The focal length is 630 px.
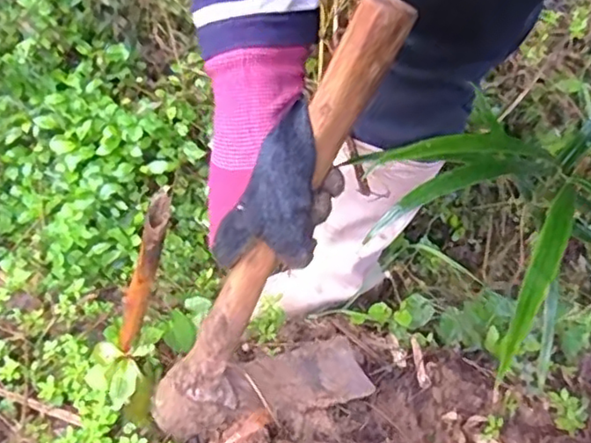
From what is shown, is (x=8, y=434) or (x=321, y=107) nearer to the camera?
(x=321, y=107)

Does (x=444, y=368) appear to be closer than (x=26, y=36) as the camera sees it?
Yes

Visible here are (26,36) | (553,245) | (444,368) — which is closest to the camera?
(553,245)

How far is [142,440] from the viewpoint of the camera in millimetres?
513

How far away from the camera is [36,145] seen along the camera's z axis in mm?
918

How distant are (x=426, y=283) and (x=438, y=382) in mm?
290

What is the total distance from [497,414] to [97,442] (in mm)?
355

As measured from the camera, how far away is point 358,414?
23.53 inches

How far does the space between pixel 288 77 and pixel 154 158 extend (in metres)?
0.535

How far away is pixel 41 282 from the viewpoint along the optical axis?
746 mm

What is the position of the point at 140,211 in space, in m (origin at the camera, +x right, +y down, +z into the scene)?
(-0.206, -0.012, 0.834)

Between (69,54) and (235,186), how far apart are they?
72.4 cm

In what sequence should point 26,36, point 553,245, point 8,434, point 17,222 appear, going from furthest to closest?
point 26,36
point 17,222
point 8,434
point 553,245

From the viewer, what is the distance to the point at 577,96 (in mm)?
936

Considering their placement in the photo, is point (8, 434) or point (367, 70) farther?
point (8, 434)

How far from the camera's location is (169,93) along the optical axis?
0.984 meters

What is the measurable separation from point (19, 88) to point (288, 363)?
63.6 cm

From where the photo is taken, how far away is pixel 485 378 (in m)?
0.598

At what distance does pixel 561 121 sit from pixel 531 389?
45.8 centimetres

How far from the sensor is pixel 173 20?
41.13 inches

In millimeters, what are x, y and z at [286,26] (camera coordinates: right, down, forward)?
(-6, -111, 366)

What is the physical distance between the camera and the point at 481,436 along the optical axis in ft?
1.819

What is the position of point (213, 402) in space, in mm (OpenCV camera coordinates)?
(-67, 148, 503)
